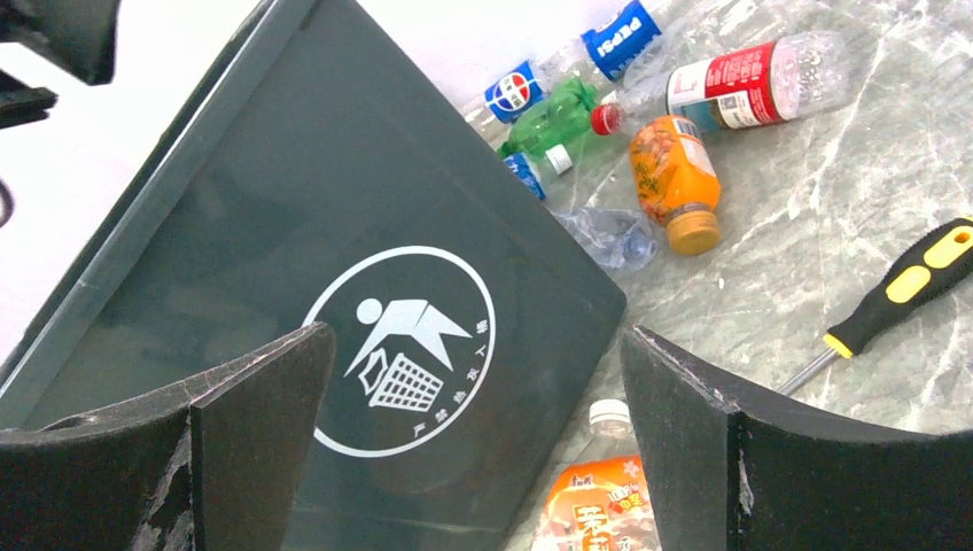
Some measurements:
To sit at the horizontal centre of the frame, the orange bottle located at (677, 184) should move left.
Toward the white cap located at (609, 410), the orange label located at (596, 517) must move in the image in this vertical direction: up.
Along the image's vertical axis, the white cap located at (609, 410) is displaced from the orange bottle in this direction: down.
